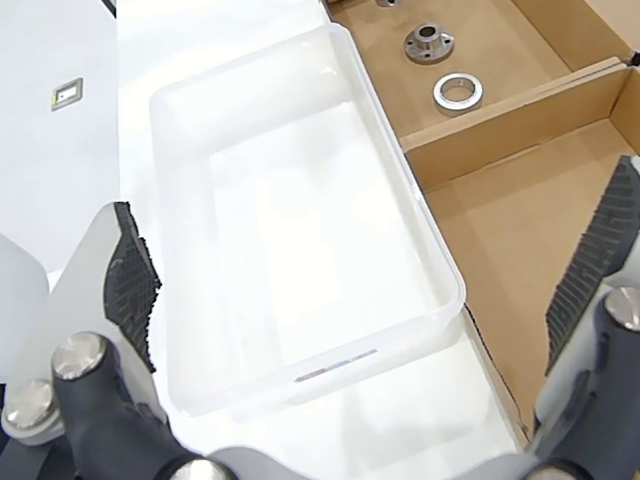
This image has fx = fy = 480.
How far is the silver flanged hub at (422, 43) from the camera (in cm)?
53.8
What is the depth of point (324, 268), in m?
0.42
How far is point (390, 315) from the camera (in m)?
0.39
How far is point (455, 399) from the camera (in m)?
0.35
